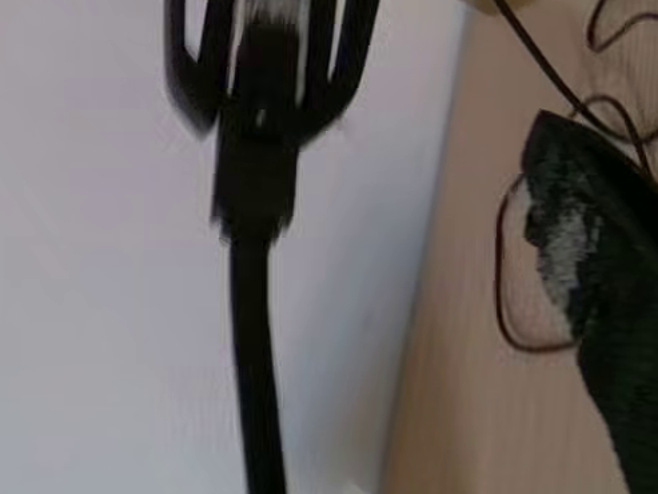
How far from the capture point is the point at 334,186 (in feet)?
1.931

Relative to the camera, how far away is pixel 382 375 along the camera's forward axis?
58.0cm

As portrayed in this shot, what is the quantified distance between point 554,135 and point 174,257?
17.49 inches

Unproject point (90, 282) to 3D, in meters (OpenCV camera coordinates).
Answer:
(-0.136, 0.020, 0.483)

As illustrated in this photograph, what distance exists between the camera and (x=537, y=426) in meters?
0.491

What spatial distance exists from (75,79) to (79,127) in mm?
31

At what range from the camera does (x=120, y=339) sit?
0.488 metres

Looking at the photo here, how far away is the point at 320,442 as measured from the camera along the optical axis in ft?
1.791

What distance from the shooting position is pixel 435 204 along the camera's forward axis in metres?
0.626

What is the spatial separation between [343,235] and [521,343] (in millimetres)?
131

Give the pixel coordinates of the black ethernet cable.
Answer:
[255, 310]

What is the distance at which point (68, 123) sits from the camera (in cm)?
49.3

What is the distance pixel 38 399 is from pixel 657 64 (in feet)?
1.263

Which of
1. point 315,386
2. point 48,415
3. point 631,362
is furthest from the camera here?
point 315,386

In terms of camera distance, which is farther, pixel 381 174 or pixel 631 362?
pixel 381 174

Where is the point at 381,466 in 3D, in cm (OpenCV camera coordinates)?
(2.9, 13.5, 56.7)

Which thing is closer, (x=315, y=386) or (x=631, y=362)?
(x=631, y=362)

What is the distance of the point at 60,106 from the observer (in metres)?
0.492
